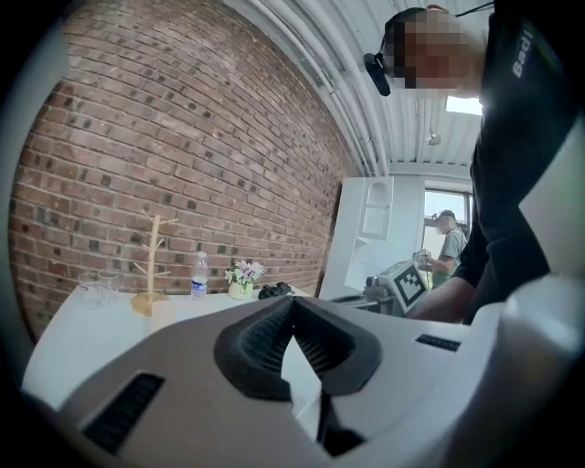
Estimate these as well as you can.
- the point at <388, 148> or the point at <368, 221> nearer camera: The point at <368, 221>
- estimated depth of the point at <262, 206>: 31.5in
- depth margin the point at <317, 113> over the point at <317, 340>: 39.6in
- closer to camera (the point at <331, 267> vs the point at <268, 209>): The point at <268, 209>
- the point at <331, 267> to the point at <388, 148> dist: 85.9in
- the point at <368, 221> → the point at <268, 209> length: 39.3in
